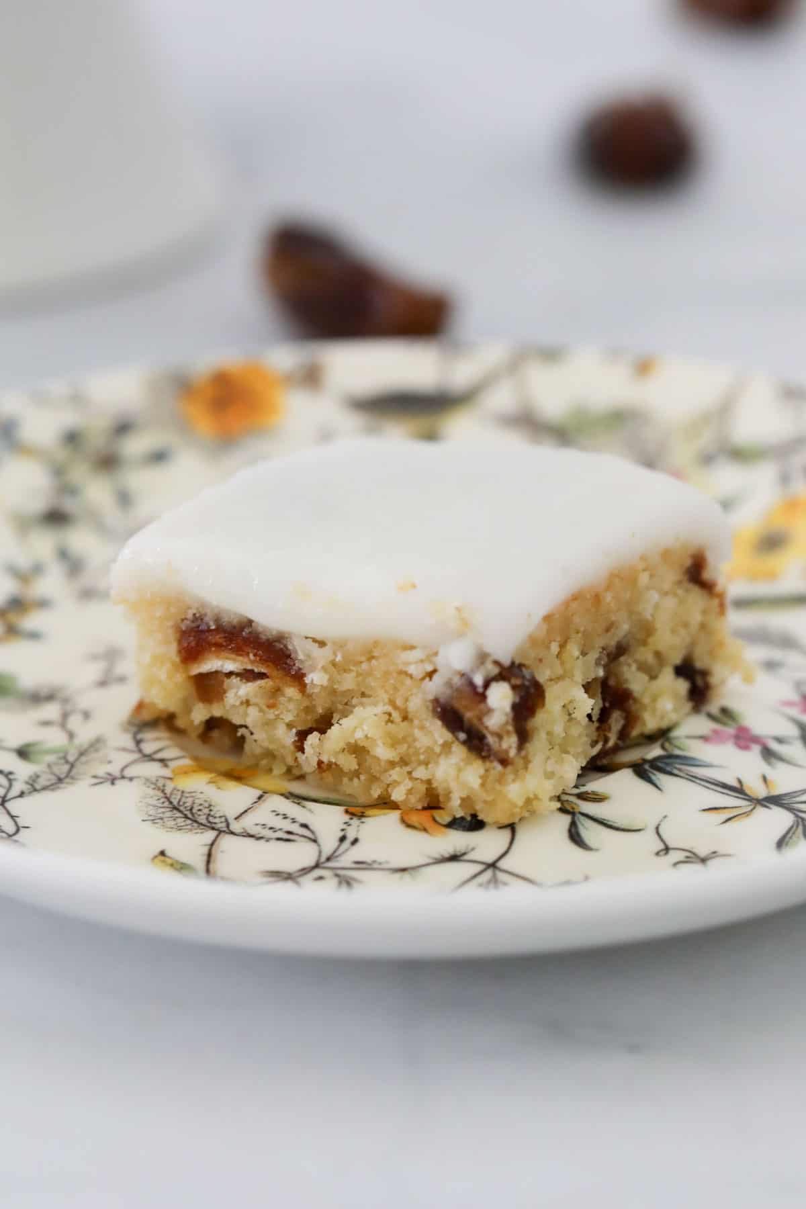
<question>Can u tell how long the white icing topping at (417,541) is
Answer in a sentence.</question>
<answer>In the real world, the longest dimension of the white icing topping at (417,541) is about 6.2 cm.</answer>
<question>Could you tell me the width of the chopped date piece at (346,289)? Answer in a sentence.</question>
<answer>The real-world width of the chopped date piece at (346,289) is close to 1.5 cm.</answer>
<question>What size is the cake base at (450,690) along its longest edge? Answer in a sentence.</question>
<answer>Taking its longest dimension, the cake base at (450,690) measures about 6.0 cm.</answer>
<question>Depth to the white icing topping at (417,541), please. Answer in a sentence.</question>
<answer>Looking through the camera, the white icing topping at (417,541) is about 22.5 cm away.</answer>
